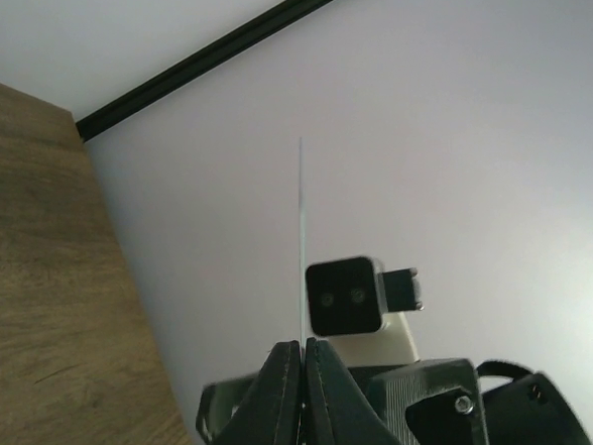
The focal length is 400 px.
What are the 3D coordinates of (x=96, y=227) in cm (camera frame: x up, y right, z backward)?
(-0.9, -34.3, -67.6)

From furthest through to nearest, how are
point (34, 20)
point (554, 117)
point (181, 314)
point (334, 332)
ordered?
1. point (181, 314)
2. point (554, 117)
3. point (34, 20)
4. point (334, 332)

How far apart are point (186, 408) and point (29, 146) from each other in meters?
0.519

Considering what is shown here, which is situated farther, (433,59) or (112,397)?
(433,59)

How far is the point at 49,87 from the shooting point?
673mm

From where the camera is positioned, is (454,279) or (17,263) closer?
(17,263)

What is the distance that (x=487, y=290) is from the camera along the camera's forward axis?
0.637 meters

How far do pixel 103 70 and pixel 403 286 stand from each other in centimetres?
68.9

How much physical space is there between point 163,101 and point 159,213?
0.740ft

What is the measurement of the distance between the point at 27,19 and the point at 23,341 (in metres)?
0.428

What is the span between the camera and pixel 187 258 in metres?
0.751

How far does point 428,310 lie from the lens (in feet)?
2.149

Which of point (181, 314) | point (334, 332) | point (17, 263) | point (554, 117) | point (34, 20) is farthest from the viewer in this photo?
point (181, 314)

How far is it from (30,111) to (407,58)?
0.647 metres

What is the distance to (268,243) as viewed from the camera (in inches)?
28.40

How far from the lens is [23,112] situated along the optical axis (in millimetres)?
634

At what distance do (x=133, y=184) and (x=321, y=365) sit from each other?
0.791 metres

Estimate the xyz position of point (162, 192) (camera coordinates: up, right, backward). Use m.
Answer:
(0.059, -0.261, -0.773)

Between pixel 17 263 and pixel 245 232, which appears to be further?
pixel 245 232

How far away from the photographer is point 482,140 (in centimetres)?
65.7

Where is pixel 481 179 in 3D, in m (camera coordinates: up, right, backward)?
(0.072, 0.309, -0.653)

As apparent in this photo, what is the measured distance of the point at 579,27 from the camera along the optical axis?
0.641 m

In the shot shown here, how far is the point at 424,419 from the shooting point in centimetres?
15.5
